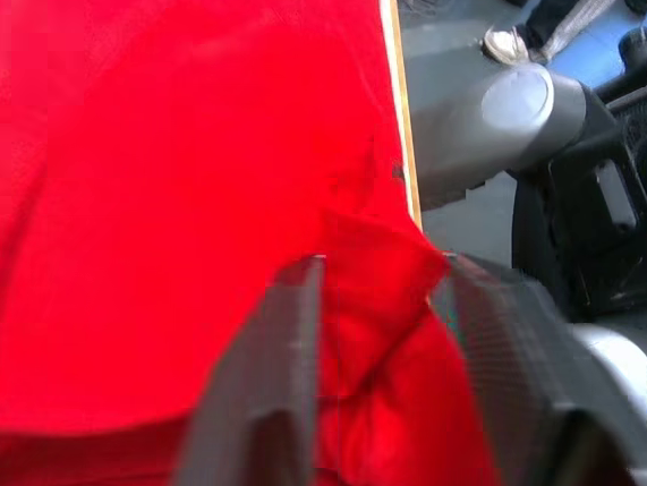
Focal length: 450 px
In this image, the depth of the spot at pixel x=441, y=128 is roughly 39 centimetres.
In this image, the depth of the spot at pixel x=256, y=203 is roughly 12 centimetres.
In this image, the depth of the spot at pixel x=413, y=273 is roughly 9 centimetres.
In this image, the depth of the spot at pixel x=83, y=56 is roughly 14 centimetres.
